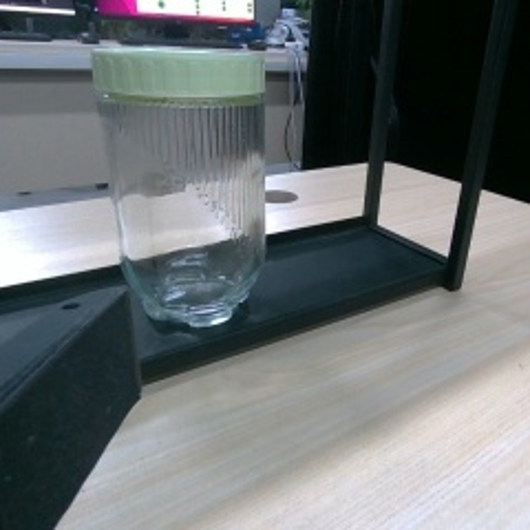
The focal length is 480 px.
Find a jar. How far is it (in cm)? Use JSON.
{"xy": [182, 96], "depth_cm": 20.1}
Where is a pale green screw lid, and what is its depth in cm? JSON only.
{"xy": [144, 71], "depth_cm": 19.6}
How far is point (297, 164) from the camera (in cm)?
186.2
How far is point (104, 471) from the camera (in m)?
0.193
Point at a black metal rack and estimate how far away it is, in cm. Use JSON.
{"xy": [343, 266], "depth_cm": 34.8}
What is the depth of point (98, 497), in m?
0.182
